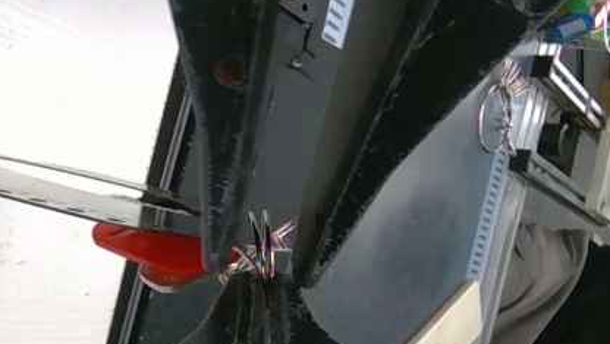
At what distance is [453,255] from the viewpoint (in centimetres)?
73.9

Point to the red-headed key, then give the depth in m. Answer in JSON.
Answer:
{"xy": [147, 249], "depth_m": 0.157}

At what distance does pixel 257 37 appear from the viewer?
0.295 feet

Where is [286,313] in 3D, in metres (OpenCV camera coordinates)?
(-0.003, 0.025, 0.111)

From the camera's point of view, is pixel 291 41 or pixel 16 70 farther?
pixel 291 41

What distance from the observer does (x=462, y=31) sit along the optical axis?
3.46 inches

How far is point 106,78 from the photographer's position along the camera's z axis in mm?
377

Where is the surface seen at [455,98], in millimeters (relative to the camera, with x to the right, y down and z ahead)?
(22, -11, 97)

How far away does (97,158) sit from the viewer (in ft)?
1.239

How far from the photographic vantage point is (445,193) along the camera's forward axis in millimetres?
705

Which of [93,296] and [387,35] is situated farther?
[93,296]

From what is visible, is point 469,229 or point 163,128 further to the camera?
point 469,229

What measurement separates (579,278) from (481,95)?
19.76 inches

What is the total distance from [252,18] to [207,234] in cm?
4.9

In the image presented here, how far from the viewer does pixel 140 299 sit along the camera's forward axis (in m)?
0.411

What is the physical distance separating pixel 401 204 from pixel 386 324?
12.3cm

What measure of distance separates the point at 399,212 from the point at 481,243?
0.196m

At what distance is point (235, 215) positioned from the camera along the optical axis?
0.384ft
